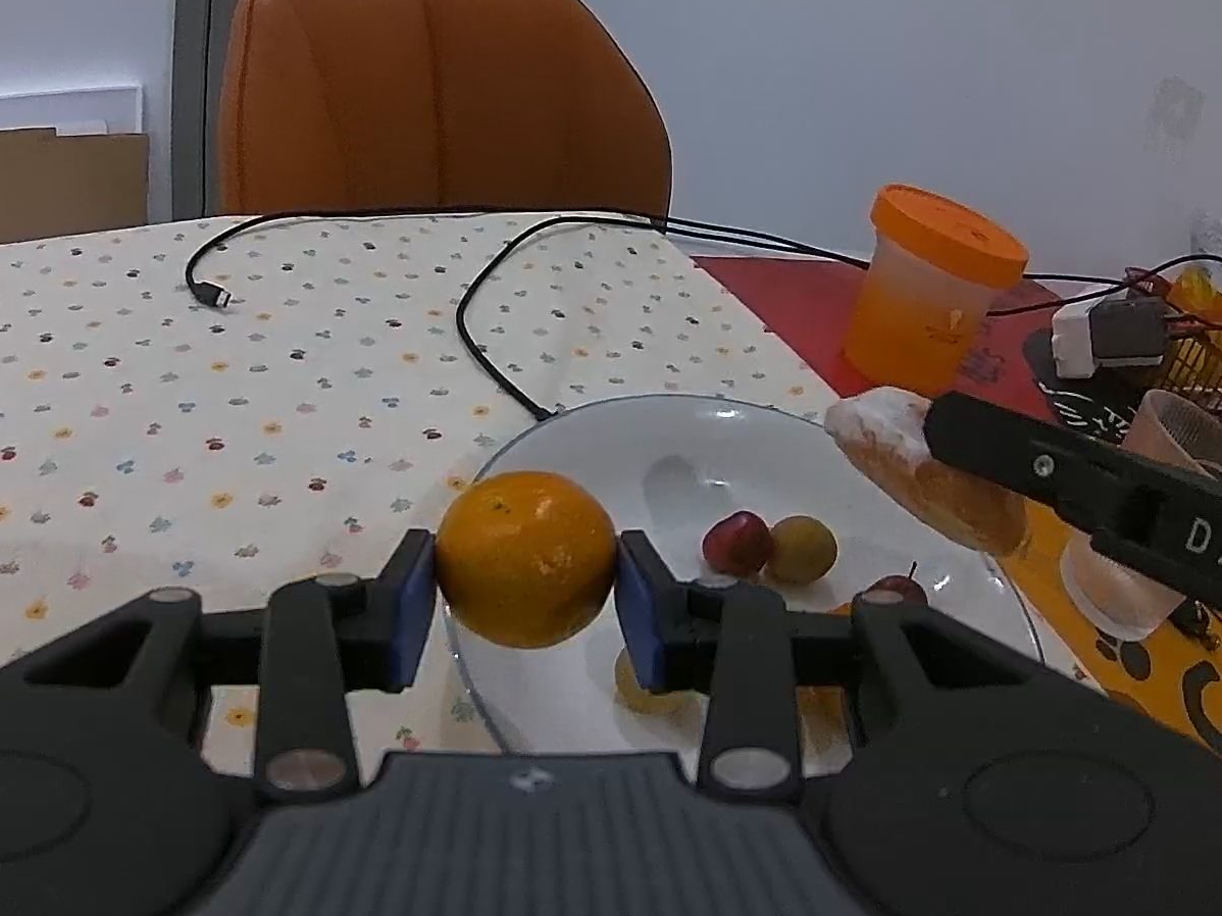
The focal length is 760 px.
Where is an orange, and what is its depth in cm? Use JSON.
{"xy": [523, 545], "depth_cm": 13.7}
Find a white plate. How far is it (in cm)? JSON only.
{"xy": [670, 467], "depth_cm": 28.7}
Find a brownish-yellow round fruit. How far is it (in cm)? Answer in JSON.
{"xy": [806, 550], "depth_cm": 25.9}
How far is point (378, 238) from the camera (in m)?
0.457
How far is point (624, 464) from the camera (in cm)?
28.0
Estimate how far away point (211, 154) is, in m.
1.484
